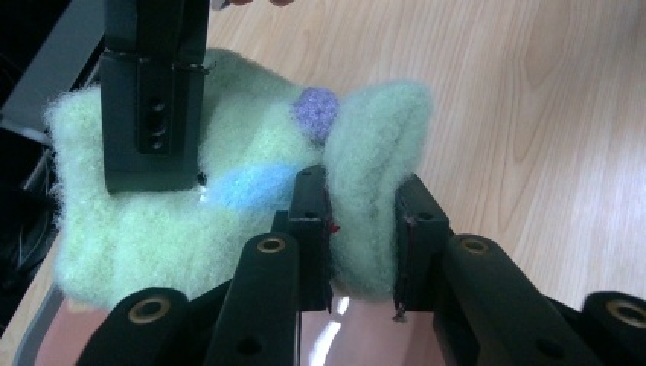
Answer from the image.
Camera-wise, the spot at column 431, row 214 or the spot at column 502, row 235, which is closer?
the spot at column 431, row 214
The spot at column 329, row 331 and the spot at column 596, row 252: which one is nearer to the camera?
the spot at column 596, row 252
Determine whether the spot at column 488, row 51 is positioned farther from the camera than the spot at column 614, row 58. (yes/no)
yes
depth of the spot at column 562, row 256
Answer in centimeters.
19.6 cm
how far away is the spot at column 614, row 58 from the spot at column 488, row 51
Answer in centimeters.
8.0 cm
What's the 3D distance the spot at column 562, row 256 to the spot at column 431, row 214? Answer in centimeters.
17.1 cm
